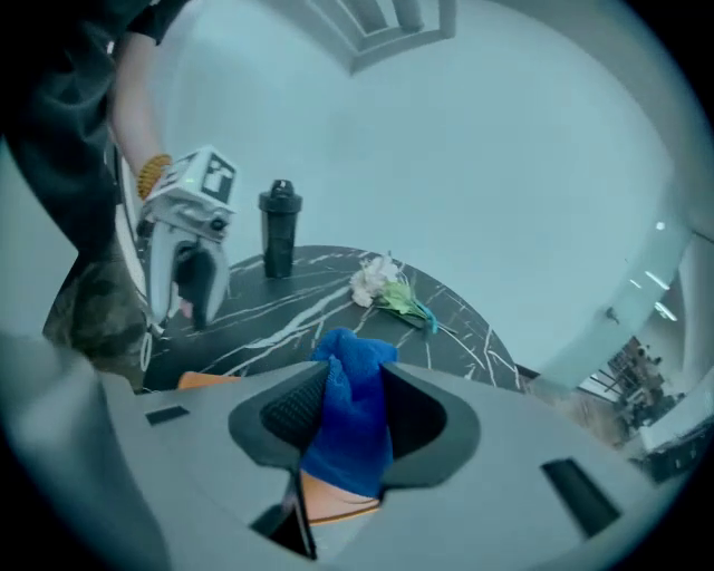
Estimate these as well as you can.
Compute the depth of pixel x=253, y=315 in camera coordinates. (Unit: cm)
Around 28.2 centimetres.
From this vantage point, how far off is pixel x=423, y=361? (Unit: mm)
That's 296 millimetres.
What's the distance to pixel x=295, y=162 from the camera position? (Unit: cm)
71.9 centimetres from the camera.
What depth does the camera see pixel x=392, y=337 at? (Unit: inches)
13.0 inches or so.
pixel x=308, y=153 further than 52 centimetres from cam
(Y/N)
Y
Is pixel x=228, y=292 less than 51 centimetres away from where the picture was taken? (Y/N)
Y
